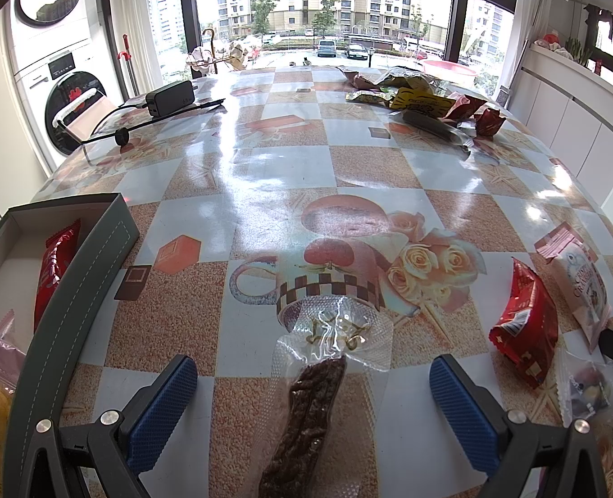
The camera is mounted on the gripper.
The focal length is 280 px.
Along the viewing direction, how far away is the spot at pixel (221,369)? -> 10.9 cm
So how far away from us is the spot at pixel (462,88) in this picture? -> 45.2 cm
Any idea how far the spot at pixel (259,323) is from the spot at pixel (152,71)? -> 198.0 cm
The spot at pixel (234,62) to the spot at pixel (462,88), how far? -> 135.5 cm
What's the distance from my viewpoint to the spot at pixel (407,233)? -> 16.0 cm
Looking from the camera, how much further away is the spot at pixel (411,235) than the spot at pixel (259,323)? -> 3.6 cm
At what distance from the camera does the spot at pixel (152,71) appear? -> 133.3 cm
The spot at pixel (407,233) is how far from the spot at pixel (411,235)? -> 0.3 cm
